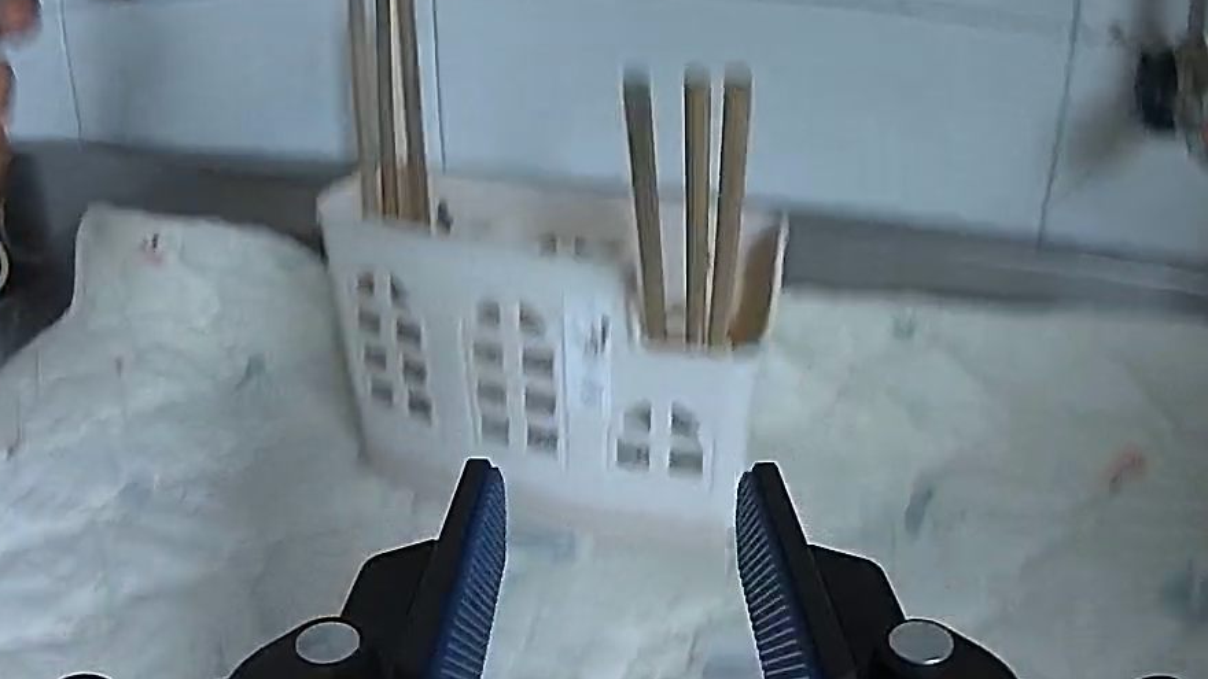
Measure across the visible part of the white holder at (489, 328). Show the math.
Actual span ≈ 15.0 cm
Opposite edges: (521, 514), (556, 186)
Span in pixels = √((556 − 521)² + (514 − 186)²) = 330 px
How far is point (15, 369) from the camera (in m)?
0.473
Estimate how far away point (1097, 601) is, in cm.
31.6
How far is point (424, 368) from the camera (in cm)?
36.2
